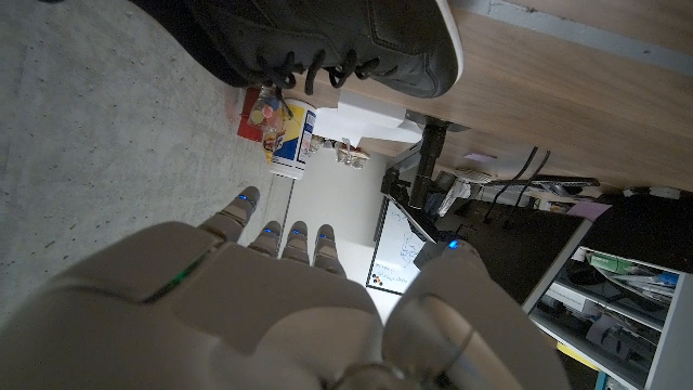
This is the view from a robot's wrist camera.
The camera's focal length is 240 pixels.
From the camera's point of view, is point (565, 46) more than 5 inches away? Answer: Yes.
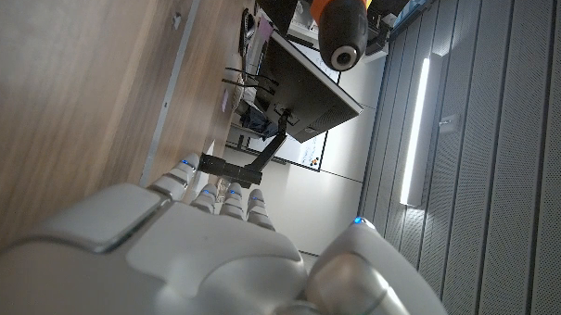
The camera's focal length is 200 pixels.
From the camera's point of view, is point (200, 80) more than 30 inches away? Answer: No.
